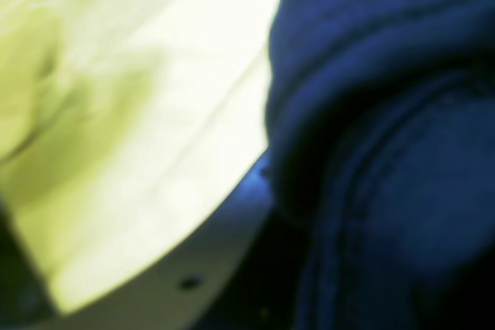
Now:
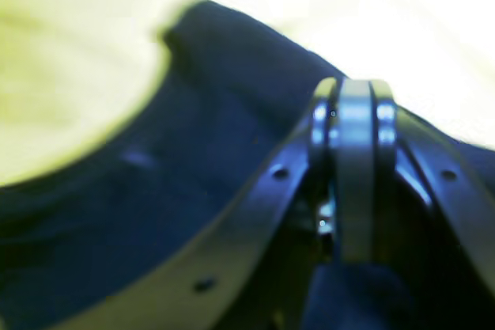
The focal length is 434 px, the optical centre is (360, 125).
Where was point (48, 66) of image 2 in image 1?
[156, 73]
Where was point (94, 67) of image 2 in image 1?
[191, 60]
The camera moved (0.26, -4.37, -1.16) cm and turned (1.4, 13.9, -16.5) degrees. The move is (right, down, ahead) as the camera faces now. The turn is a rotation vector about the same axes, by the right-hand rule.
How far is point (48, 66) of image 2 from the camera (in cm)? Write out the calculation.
Match in image 1: (156, 73)
Lens distortion: small
Without the rotation = (156, 73) rotated by (-1.4, -13.9, 16.5) degrees = (38, -5)
Disparity in y = -5 - 66 = -71 px
Pixels from centre = -5 - 125 = -130 px
Depth = (focal length · move down - pixels from centre · move ahead) / disparity = (434 · (-4.37) - (-130) · (-1.16)) / (-71) = (-1896.58 - 150.8) / (-71) = -2047.38 / (-71) = 28.8 cm
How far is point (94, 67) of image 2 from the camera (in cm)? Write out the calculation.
Match in image 1: (191, 60)
Lens distortion: small
Without the rotation = (191, 60) rotated by (-1.4, -13.9, 16.5) degrees = (86, -4)
Disparity in y = -4 - 67 = -71 px
Pixels from centre = -4 - 125 = -129 px
Depth = (focal length · move down - pixels from centre · move ahead) / disparity = (434 · (-4.37) - (-129) · (-1.16)) / (-71) = (-1896.58 - 149.64) / (-71) = -2046.22 / (-71) = 28.8 cm
